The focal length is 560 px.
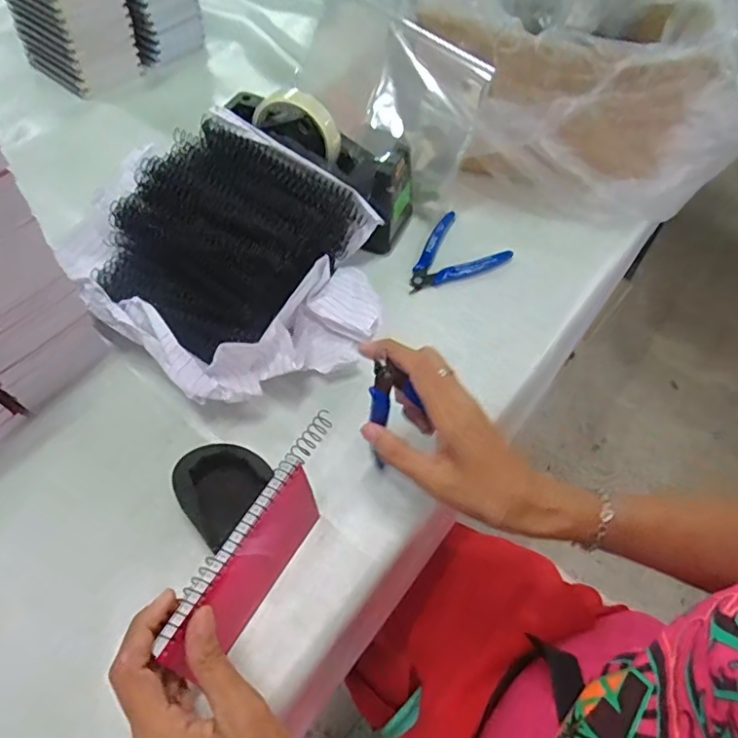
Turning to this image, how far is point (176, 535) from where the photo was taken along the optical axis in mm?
408

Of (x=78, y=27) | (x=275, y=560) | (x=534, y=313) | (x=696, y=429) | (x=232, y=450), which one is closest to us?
(x=275, y=560)

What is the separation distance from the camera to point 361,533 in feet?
1.365

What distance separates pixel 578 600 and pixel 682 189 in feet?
1.413

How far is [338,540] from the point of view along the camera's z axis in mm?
408

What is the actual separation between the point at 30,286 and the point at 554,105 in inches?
18.45

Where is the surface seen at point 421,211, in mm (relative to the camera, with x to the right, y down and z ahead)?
(57, -171, 610)

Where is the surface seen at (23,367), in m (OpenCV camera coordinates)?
(-0.261, -0.001, 0.433)

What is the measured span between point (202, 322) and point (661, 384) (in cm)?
120.3

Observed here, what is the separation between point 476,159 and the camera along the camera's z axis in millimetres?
610

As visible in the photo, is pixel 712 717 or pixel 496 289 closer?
pixel 712 717

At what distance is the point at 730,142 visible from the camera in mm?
559

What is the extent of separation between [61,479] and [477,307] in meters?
0.391

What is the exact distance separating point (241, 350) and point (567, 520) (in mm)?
263

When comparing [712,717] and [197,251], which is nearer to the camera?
[712,717]

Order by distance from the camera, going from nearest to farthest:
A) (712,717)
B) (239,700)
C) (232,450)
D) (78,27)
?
(712,717)
(239,700)
(232,450)
(78,27)

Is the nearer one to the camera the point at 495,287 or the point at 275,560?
the point at 275,560

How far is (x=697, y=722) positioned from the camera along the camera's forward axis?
0.250m

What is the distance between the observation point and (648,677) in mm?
293

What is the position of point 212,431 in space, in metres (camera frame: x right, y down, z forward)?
(-0.127, 0.051, 0.459)

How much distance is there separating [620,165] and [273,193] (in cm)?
34.6

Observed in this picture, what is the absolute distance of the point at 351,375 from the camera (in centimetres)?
48.4

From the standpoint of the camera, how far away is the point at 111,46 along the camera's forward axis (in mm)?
697
